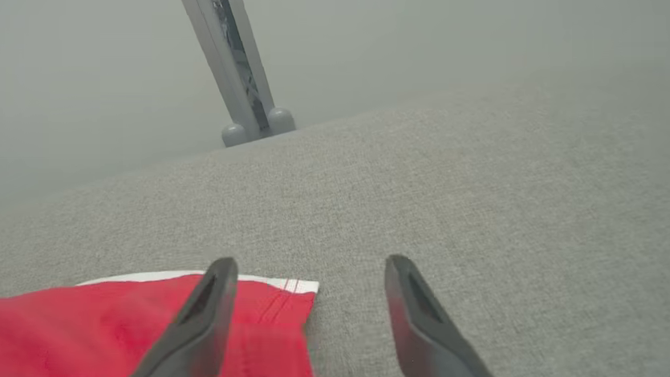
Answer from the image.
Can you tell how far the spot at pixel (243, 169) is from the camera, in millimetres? 296
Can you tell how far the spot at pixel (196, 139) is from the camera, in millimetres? 605
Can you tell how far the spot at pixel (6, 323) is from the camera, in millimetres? 167
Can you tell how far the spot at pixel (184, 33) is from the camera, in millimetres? 516
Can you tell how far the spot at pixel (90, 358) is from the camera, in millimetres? 152
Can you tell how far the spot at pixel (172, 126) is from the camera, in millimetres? 584
